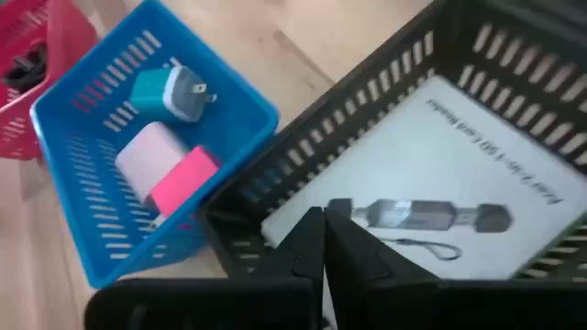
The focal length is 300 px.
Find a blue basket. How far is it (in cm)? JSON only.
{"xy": [88, 122], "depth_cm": 21.4}
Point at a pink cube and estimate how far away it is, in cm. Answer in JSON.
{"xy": [196, 169], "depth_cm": 16.5}
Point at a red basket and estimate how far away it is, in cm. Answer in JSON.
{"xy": [49, 14], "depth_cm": 23.6}
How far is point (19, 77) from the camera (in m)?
0.23
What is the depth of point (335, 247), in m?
0.08
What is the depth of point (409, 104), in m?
0.16
